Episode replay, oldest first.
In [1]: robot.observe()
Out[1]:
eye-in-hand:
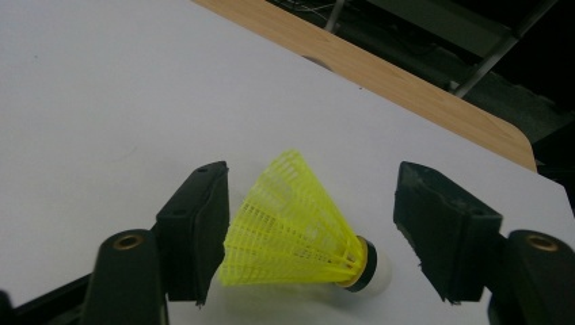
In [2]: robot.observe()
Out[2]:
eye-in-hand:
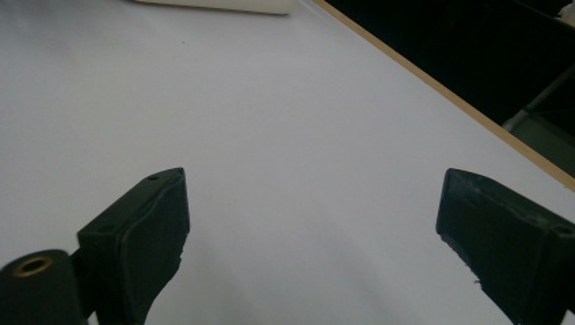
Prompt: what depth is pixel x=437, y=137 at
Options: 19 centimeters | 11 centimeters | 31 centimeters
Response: 31 centimeters

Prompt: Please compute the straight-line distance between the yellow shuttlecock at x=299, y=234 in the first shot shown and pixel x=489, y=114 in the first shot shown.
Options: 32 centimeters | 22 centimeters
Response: 32 centimeters

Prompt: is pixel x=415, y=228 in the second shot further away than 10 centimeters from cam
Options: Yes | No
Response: Yes

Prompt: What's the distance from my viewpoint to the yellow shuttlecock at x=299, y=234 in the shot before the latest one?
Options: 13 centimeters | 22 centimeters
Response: 13 centimeters

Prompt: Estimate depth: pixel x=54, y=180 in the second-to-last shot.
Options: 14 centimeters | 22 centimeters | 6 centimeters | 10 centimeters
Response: 14 centimeters

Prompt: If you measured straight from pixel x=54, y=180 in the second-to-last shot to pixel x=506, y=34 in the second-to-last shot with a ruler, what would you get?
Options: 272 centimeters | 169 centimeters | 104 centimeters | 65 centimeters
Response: 169 centimeters

